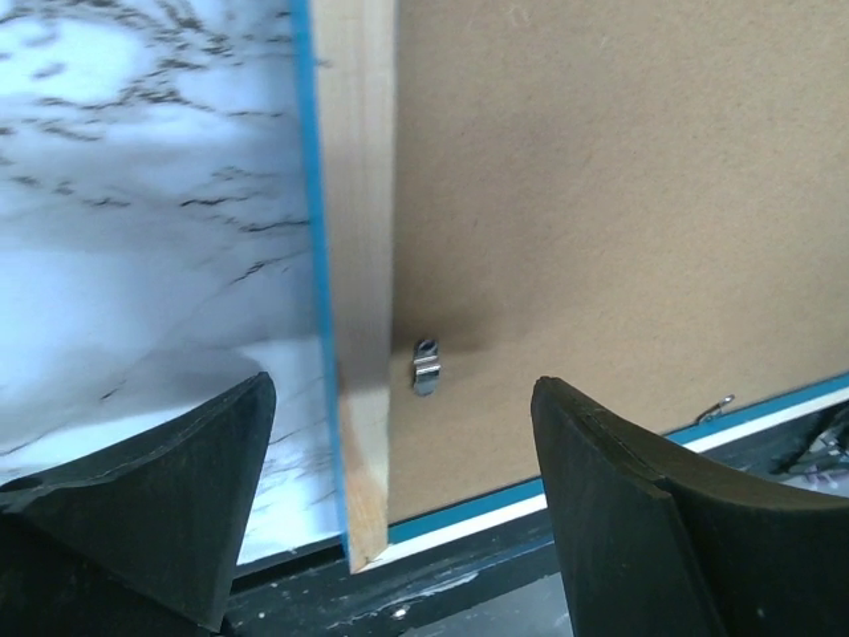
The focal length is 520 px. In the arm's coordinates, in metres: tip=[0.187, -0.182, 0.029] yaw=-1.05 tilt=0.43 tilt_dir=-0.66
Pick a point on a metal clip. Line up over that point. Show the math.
Metal clip: pixel (426, 354)
Going straight down, the gripper lands at: (395, 369)
Error right in the picture ≈ 0.014 m
Error up in the picture ≈ -0.008 m, ignoring height (the point only appears above the landing spot because of the viewpoint)
Picture right, in the arm's axes = (cos(yaw), sin(yaw)) = (cos(-1.05), sin(-1.05)) = (0.498, -0.867)
Picture up, in the arm's axes = (-sin(yaw), cos(yaw)) = (0.867, 0.498)
Move = error right × picture right + error up × picture up = 0.014 × (0.498, -0.867) + (-0.008) × (0.867, 0.498) = (0.000, -0.016) m
Goal = tip + move = (0.187, -0.182) + (0.000, -0.016) = (0.187, -0.198) m
Length of the move = √(0.000² + (-0.016)²) = 0.016 m
Already lined up (within 0.02 m)? 0.016 < 0.02, so yes
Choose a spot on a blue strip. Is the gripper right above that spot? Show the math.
Blue strip: pixel (305, 60)
Going straight down, the gripper lands at: (395, 369)
Error right in the picture ≈ -0.012 m
Error up in the picture ≈ 0.085 m
Picture right, in the arm's axes = (cos(yaw), sin(yaw)) = (cos(-1.05), sin(-1.05)) = (0.498, -0.867)
Picture up, in the arm's axes = (-sin(yaw), cos(yaw)) = (0.867, 0.498)
Move = error right × picture right + error up × picture up = -0.012 × (0.498, -0.867) + 0.085 × (0.867, 0.498) = (0.068, 0.053) m
Goal = tip + move = (0.187, -0.182) + (0.068, 0.053) = (0.255, -0.129) m
Length of the move = √(0.068² + 0.053²) = 0.086 m
Lined up (within 0.02 m)? 0.086 ≥ 0.02, so no
